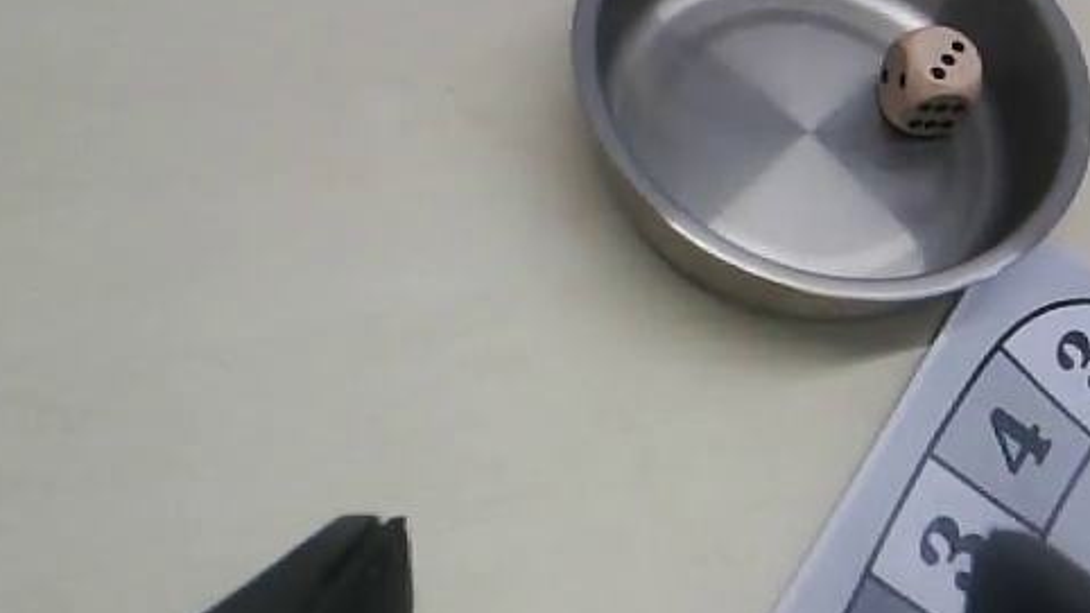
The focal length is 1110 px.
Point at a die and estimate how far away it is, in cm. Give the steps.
Location: (930, 75)
Opposite edges: (930, 28), (930, 136)
Apparent size = 136 − 28 = 108 px
True size ≈ 3.8 cm
Depth = focal length × true size / apparent size = 1110 × 3.8 / 108 = 39.1 cm
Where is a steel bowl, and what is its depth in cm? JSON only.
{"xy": [745, 1], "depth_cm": 43.2}
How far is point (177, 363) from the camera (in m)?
0.338
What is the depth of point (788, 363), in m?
0.371
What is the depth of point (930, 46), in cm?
39.9
